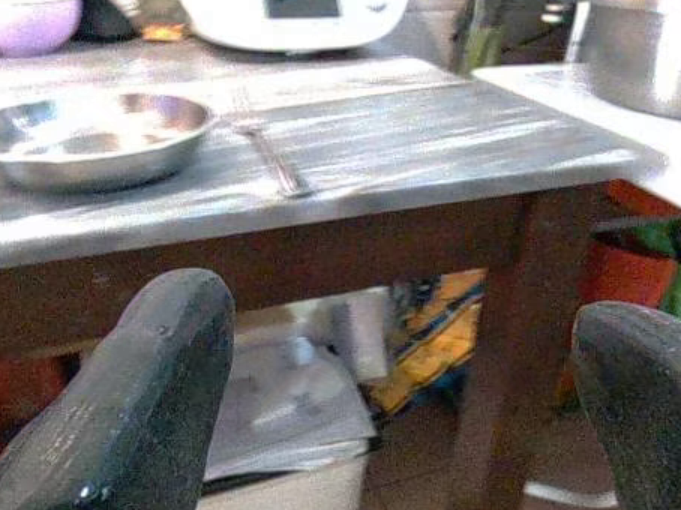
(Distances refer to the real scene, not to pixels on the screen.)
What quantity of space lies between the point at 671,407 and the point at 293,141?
1.395 ft

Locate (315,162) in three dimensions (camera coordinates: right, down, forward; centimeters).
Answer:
(-1.7, -6.6, 43.8)

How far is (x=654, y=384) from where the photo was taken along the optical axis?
7.7 cm

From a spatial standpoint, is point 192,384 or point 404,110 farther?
point 404,110

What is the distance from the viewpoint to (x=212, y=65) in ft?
2.32

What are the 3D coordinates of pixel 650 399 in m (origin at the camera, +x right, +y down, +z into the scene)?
(0.041, 0.019, 0.078)

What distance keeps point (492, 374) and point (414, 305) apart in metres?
0.39

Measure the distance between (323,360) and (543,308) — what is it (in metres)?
0.48

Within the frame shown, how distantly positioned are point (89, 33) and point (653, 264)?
0.91m

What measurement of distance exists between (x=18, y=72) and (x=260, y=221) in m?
0.47

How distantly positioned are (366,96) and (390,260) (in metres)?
0.21

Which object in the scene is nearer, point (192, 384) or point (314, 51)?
point (192, 384)

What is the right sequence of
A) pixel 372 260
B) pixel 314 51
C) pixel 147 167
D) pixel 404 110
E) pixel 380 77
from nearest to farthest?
1. pixel 147 167
2. pixel 372 260
3. pixel 404 110
4. pixel 380 77
5. pixel 314 51

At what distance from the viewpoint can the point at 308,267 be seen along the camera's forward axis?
0.43 metres

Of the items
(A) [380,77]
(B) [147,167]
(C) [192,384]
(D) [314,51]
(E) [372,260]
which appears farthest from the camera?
(D) [314,51]

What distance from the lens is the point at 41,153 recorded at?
43.1 centimetres

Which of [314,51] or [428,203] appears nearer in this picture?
[428,203]

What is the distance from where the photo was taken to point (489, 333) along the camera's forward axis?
1.889ft

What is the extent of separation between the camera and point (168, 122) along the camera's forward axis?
18.18 inches

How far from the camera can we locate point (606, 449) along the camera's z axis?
91 millimetres

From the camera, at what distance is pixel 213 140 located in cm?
47.6

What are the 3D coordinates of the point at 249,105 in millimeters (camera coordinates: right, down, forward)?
(-83, -137, 568)

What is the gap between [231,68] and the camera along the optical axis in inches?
27.65
